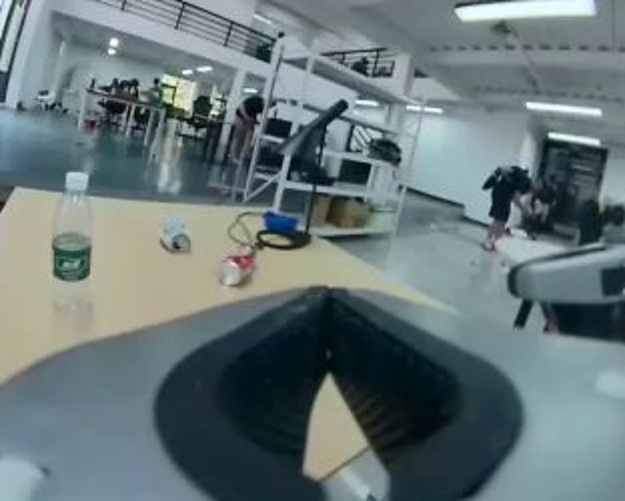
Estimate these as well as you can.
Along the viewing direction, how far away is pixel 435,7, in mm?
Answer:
about 2382 mm
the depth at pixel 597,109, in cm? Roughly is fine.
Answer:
about 329 cm
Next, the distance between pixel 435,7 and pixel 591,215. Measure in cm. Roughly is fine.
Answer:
about 309 cm
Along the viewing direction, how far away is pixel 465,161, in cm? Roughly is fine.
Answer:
about 469 cm
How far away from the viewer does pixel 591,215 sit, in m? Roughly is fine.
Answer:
about 2.84 m
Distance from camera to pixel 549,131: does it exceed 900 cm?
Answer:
no
